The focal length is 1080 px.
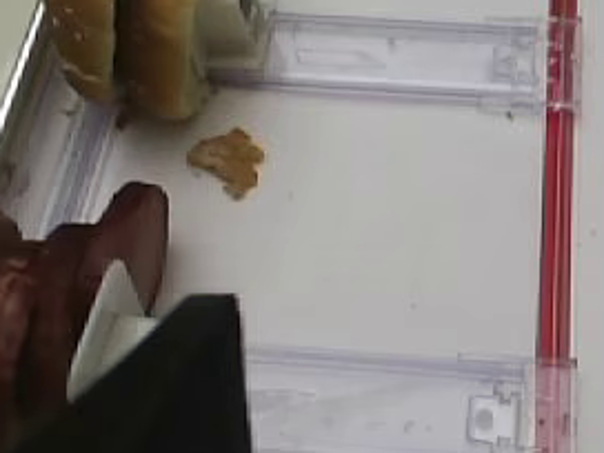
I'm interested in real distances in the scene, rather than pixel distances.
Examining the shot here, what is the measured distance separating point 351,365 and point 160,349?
0.24 metres

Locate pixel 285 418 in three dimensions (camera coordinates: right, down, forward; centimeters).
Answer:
(-0.4, 5.7, 34.1)

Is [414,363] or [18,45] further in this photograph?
[18,45]

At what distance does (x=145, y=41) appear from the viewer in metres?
0.34

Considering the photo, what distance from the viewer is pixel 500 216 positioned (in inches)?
14.21

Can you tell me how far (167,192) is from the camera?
38.2cm

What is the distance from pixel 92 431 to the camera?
0.10 metres

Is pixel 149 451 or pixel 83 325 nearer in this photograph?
pixel 149 451

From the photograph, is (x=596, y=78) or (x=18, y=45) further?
(x=18, y=45)

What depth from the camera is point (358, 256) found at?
362 millimetres

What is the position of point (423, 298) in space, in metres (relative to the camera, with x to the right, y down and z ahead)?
(0.039, 0.023, 0.352)

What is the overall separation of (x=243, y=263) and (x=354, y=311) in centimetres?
4.1

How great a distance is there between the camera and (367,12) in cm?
40.5

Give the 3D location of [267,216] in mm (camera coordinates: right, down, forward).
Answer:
(-11, -4, 372)

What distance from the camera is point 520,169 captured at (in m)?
0.37

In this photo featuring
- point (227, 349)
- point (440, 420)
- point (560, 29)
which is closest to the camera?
point (227, 349)

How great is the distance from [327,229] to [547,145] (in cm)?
8.1

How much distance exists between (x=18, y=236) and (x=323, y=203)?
0.10m

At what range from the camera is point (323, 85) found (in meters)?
0.39

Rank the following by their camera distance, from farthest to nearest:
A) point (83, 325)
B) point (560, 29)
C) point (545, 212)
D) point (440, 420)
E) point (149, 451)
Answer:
1. point (560, 29)
2. point (545, 212)
3. point (440, 420)
4. point (83, 325)
5. point (149, 451)

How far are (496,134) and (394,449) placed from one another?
11.3 cm

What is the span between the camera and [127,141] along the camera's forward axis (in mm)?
393

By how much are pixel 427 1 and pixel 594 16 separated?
64 millimetres
